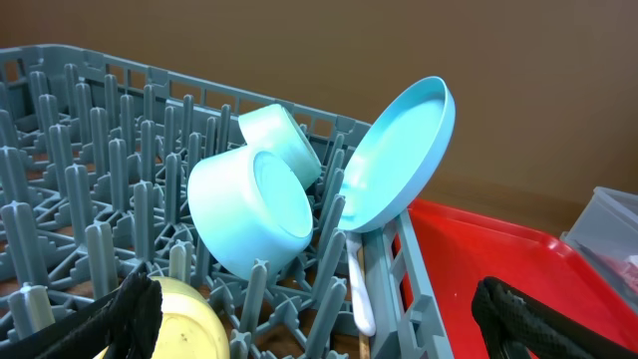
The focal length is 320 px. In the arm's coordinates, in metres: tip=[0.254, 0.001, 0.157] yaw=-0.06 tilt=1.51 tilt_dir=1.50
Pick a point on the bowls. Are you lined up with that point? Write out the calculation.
Bowls: at (249, 215)
Going straight down, the gripper lands: below the picture
Error right in the picture ≈ -0.033 m
Error up in the picture ≈ 0.120 m
Picture right, in the arm's axes = (cos(yaw), sin(yaw)) = (cos(-0.06), sin(-0.06)) = (0.998, -0.060)
Picture up, in the arm's axes = (-sin(yaw), cos(yaw)) = (0.060, 0.998)
Move = error right × picture right + error up × picture up = -0.033 × (0.998, -0.060) + 0.120 × (0.060, 0.998) = (-0.026, 0.122) m
Goal = tip + move = (0.254, 0.001) + (-0.026, 0.122) = (0.228, 0.123) m
Distance to move = √((-0.026)² + 0.122²) = 0.125 m
Lined up (within 0.02 m)? 0.125 ≥ 0.02, so no
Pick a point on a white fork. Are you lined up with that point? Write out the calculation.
White fork: at (361, 298)
Going straight down, the gripper lands: below the picture
Error right in the picture ≈ 0.070 m
Error up in the picture ≈ 0.121 m
Picture right, in the arm's axes = (cos(yaw), sin(yaw)) = (cos(-0.06), sin(-0.06)) = (0.998, -0.060)
Picture up, in the arm's axes = (-sin(yaw), cos(yaw)) = (0.060, 0.998)
Move = error right × picture right + error up × picture up = 0.070 × (0.998, -0.060) + 0.121 × (0.060, 0.998) = (0.077, 0.117) m
Goal = tip + move = (0.254, 0.001) + (0.077, 0.117) = (0.331, 0.118) m
Distance to move = √(0.077² + 0.117²) = 0.140 m
Lined up (within 0.02 m)? 0.140 ≥ 0.02, so no
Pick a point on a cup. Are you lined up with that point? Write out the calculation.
Cup: at (189, 319)
Going straight down, the gripper lands: below the picture
Error right in the picture ≈ -0.042 m
Error up in the picture ≈ 0.022 m
Picture right, in the arm's axes = (cos(yaw), sin(yaw)) = (cos(-0.06), sin(-0.06)) = (0.998, -0.060)
Picture up, in the arm's axes = (-sin(yaw), cos(yaw)) = (0.060, 0.998)
Move = error right × picture right + error up × picture up = -0.042 × (0.998, -0.060) + 0.022 × (0.060, 0.998) = (-0.041, 0.024) m
Goal = tip + move = (0.254, 0.001) + (-0.041, 0.024) = (0.213, 0.025) m
Distance to move = √((-0.041)² + 0.024²) = 0.048 m
Lined up (within 0.02 m)? 0.048 ≥ 0.02, so no
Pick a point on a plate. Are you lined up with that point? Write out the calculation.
Plate: at (400, 150)
Going straight down, the gripper lands: below the picture
Error right in the picture ≈ 0.108 m
Error up in the picture ≈ 0.274 m
Picture right, in the arm's axes = (cos(yaw), sin(yaw)) = (cos(-0.06), sin(-0.06)) = (0.998, -0.060)
Picture up, in the arm's axes = (-sin(yaw), cos(yaw)) = (0.060, 0.998)
Move = error right × picture right + error up × picture up = 0.108 × (0.998, -0.060) + 0.274 × (0.060, 0.998) = (0.124, 0.267) m
Goal = tip + move = (0.254, 0.001) + (0.124, 0.267) = (0.378, 0.268) m
Distance to move = √(0.124² + 0.267²) = 0.294 m
Lined up (within 0.02 m)? 0.294 ≥ 0.02, so no
